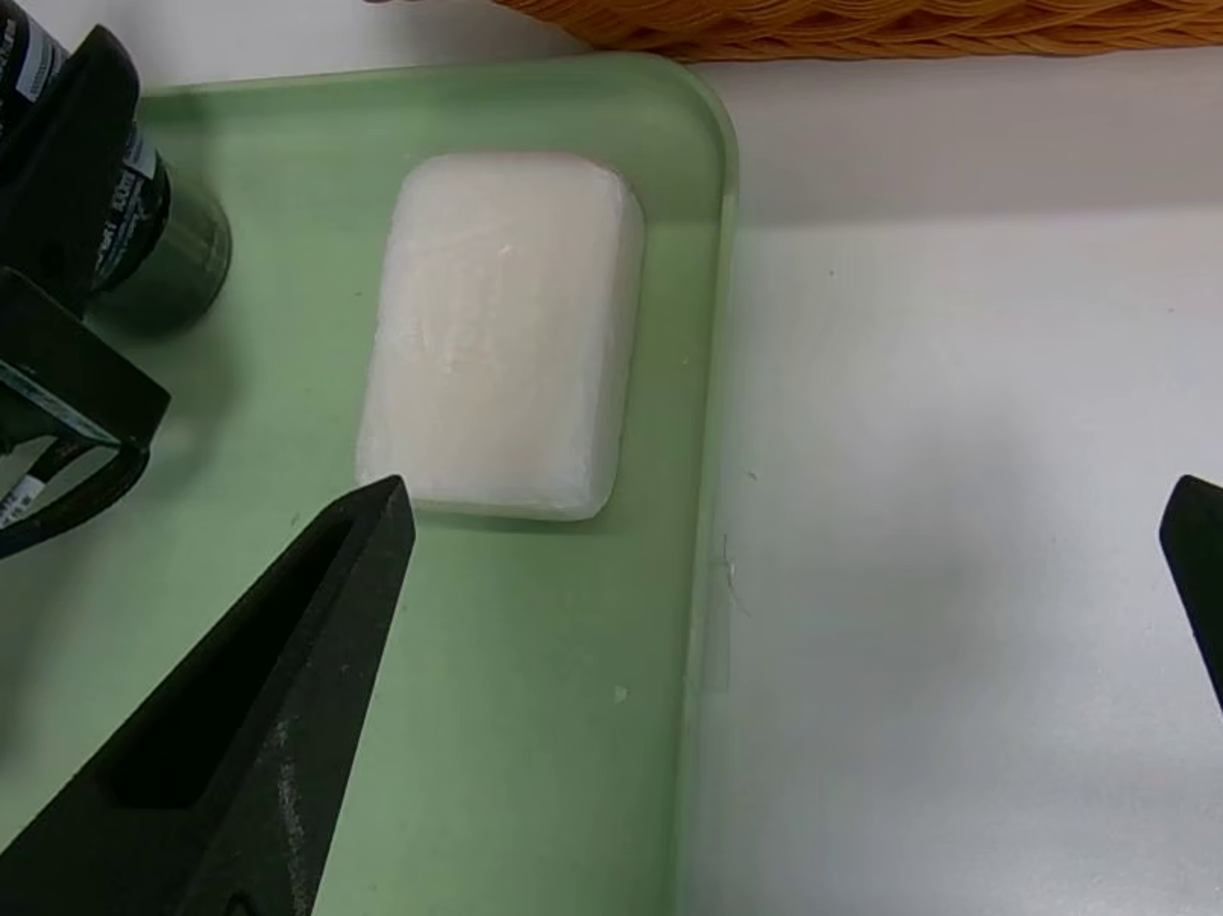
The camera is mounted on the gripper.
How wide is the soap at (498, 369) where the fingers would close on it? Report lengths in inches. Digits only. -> 2.3
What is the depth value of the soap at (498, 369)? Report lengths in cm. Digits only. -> 22.4
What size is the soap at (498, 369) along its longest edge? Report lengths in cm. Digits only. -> 8.6
